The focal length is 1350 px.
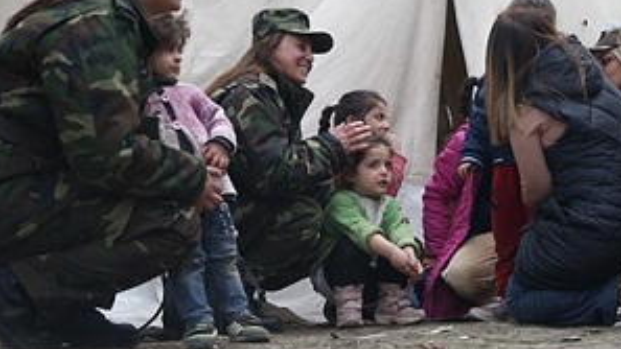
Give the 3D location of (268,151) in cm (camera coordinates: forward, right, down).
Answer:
(466, -14, -8)

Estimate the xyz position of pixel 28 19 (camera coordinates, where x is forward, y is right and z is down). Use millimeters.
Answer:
(3512, -723, -399)

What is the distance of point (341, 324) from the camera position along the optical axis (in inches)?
199

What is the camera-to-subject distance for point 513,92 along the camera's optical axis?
4.45 metres

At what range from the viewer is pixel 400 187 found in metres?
6.02

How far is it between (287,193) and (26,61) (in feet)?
4.86

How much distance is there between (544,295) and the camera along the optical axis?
4487mm

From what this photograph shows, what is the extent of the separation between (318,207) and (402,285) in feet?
1.66

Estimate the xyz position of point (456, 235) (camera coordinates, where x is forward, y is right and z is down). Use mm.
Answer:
(5197, 564, 234)

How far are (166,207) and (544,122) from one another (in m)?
1.39

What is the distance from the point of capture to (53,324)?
12.4 feet

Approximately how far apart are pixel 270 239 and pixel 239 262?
0.14 metres

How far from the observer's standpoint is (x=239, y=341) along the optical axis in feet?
13.5

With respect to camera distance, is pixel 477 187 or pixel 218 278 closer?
pixel 218 278

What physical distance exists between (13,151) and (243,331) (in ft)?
3.21

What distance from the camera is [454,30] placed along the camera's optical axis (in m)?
6.99

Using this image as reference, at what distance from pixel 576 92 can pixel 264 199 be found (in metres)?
1.19

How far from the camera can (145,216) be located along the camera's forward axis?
366 cm

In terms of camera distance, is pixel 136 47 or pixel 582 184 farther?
pixel 582 184

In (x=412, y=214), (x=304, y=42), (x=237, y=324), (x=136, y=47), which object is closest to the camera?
(x=136, y=47)

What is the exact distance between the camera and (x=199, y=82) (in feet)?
19.5

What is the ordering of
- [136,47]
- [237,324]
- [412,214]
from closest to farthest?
[136,47], [237,324], [412,214]
